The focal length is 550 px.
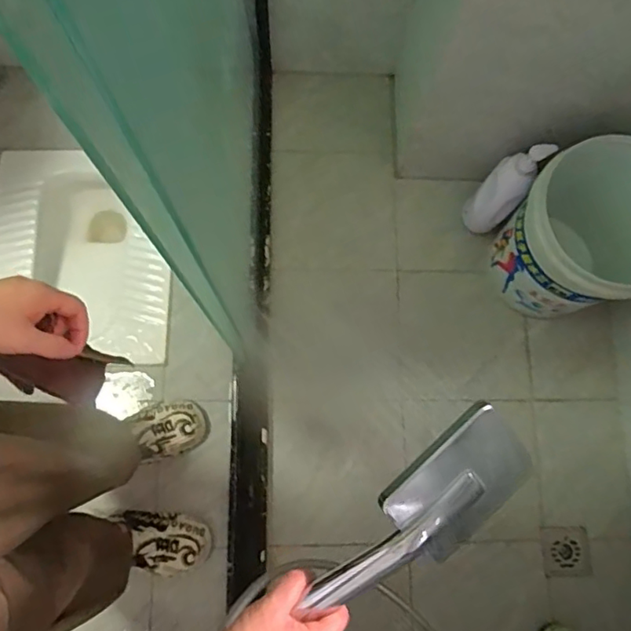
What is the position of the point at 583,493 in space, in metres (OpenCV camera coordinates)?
(0.514, 0.341, 1.049)

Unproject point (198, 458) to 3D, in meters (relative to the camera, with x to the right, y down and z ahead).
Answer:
(-0.229, 0.280, 1.068)

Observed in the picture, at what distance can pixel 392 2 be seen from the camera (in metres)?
1.04

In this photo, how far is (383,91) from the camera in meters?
1.20

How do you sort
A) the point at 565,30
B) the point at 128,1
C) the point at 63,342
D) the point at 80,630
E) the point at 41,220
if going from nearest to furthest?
the point at 63,342 → the point at 128,1 → the point at 565,30 → the point at 80,630 → the point at 41,220

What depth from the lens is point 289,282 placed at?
45.20 inches

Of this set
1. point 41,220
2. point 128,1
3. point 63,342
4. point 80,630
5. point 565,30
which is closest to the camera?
point 63,342

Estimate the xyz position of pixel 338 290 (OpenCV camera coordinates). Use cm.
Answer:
(4.9, -5.2, 115.9)

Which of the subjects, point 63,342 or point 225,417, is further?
point 225,417

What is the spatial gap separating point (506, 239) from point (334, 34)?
0.54m

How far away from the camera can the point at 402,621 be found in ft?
3.17

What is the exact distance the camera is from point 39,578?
699 mm

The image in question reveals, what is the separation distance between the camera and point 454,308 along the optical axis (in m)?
1.14

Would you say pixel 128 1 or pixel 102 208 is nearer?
pixel 128 1

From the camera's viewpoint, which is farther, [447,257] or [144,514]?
[447,257]

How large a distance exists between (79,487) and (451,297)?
77.1cm

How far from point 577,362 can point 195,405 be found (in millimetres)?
783

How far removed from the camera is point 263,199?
111.5 cm

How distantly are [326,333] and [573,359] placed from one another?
20.34 inches

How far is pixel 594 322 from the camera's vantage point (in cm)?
113.3

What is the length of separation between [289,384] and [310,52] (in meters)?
0.69

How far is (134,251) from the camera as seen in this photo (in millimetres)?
1166

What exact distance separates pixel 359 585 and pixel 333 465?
70.9 cm
